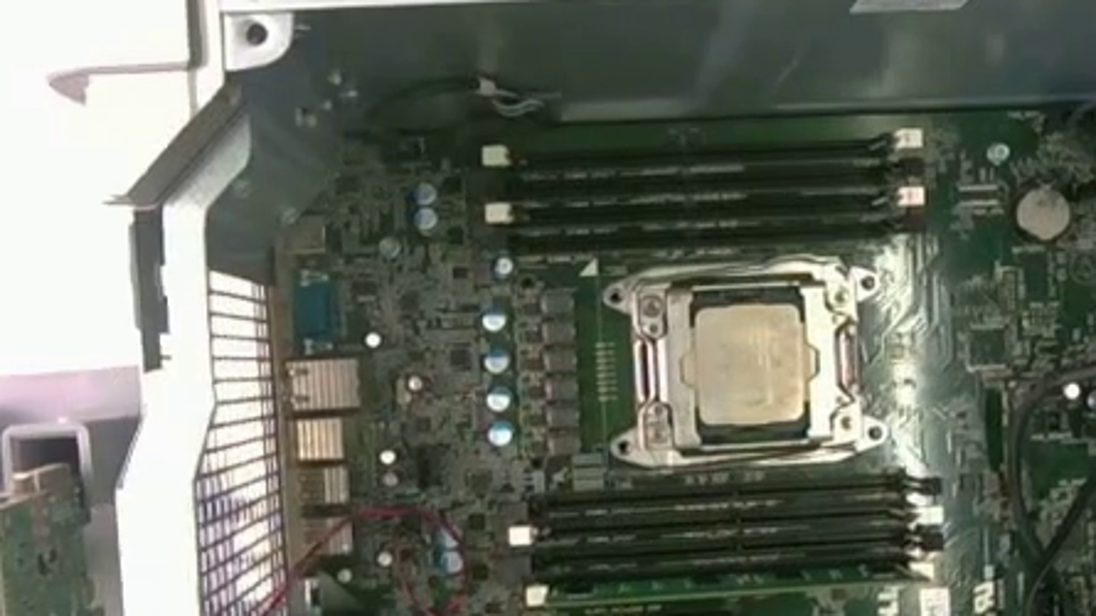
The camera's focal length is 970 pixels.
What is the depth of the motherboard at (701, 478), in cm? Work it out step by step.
Physical span ≈ 26.0 cm
Edge pixels: (289, 485), (1000, 474)
Span in the image = √((1000 - 289)² + (485 - 474)²) = 711 px
Distance = focal length × physical span / span in the image = 970 × 26.0 / 711 = 35.5 cm
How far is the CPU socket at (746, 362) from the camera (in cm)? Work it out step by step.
Physical span ≈ 8.2 cm
Edge pixels: (637, 368), (858, 357)
Span in the image = √((858 - 637)² + (368 - 357)²) = 221 px
Distance = focal length × physical span / span in the image = 970 × 8.2 / 221 = 36.0 cm
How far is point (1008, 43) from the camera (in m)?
0.279
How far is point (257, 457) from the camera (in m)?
0.300
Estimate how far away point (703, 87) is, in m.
0.323
